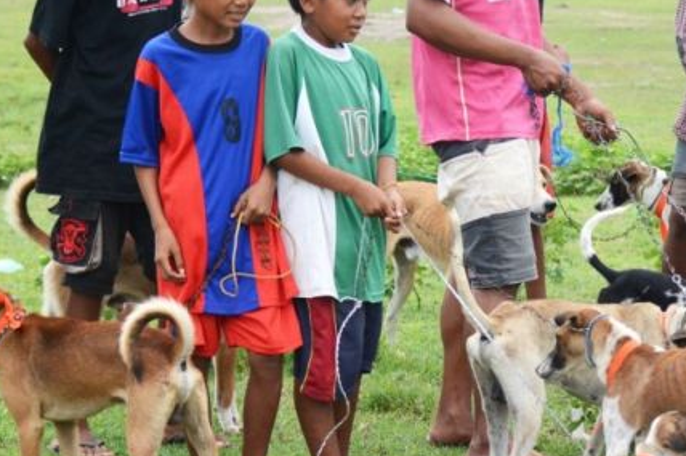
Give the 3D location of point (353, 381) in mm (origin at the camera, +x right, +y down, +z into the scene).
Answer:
(37, 532, 6225)

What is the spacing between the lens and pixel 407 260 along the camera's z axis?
9011mm

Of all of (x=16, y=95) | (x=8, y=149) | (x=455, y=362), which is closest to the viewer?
(x=455, y=362)

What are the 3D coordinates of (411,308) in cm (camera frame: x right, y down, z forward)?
(37, 43, 970)

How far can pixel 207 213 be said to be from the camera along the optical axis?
237 inches

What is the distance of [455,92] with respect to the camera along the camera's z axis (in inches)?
253

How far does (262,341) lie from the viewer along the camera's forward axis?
19.7 feet

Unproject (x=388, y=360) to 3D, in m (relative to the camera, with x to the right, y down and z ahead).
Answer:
(0.22, 0.63, 8.50)

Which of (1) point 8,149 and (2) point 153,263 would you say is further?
(1) point 8,149

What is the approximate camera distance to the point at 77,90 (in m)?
6.71

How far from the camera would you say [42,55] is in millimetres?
6806

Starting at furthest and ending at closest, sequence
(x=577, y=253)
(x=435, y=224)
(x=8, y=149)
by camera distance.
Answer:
(x=8, y=149) → (x=577, y=253) → (x=435, y=224)

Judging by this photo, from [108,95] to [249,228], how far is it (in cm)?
101

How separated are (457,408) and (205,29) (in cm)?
207

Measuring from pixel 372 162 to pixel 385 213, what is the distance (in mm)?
296

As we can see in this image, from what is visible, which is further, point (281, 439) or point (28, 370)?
point (281, 439)

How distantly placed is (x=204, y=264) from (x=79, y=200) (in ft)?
2.91

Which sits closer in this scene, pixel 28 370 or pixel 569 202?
pixel 28 370

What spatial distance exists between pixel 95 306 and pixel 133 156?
105cm

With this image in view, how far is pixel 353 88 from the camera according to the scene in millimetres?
6143

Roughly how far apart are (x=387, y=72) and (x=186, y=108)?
39.7 ft

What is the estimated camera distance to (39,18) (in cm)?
669

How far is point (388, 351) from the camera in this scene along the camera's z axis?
8.66m
